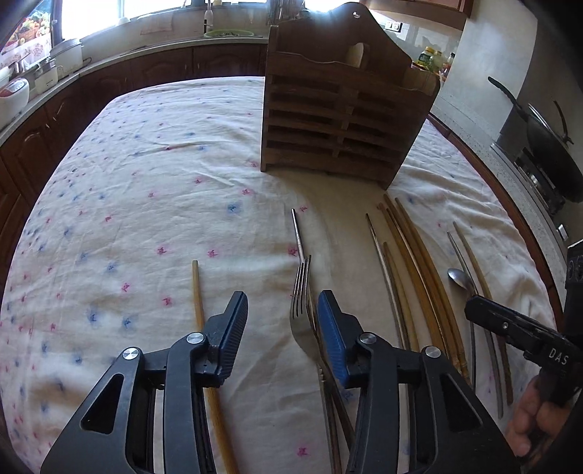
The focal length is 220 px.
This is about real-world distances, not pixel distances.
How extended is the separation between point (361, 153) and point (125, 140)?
0.952ft

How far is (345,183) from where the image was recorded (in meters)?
0.217

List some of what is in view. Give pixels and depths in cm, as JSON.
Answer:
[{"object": "wooden utensil rack", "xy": [339, 120], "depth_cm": 16.7}, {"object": "fork", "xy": [302, 314], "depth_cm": 13.6}, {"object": "soft tablecloth", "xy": [146, 182], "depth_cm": 18.5}]

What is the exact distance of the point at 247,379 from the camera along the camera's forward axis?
0.108 m

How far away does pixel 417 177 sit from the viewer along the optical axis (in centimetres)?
25.4

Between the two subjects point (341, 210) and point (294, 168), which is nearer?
point (341, 210)

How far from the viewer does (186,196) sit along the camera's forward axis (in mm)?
180

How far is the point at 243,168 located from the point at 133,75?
1.232 meters

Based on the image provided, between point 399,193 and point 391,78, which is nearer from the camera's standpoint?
point 391,78

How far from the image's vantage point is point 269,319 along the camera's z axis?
0.432ft

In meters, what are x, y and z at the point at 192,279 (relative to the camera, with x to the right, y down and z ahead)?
(-0.058, 0.026, 0.139)

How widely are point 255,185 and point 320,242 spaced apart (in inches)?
3.10

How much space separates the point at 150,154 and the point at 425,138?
480 mm

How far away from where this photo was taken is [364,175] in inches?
8.43

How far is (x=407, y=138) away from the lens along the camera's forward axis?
17.2cm

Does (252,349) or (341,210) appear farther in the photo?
(341,210)

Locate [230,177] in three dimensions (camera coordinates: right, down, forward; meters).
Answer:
(-0.047, -0.058, 0.200)

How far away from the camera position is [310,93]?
148 millimetres
